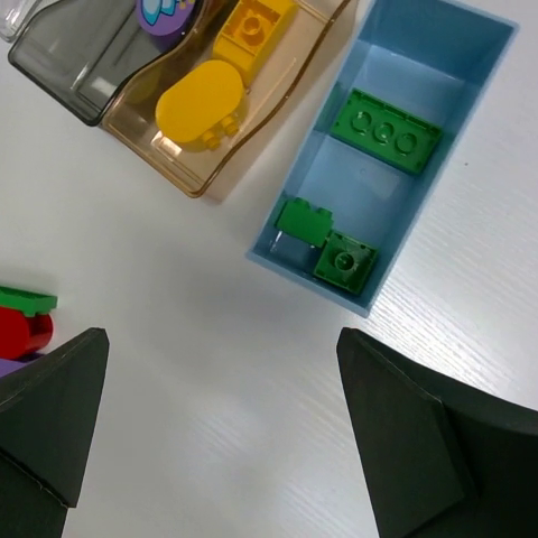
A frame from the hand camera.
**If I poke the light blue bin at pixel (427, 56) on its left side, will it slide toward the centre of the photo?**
no

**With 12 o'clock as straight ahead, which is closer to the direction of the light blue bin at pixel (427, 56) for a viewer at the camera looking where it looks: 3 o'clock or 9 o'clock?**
3 o'clock

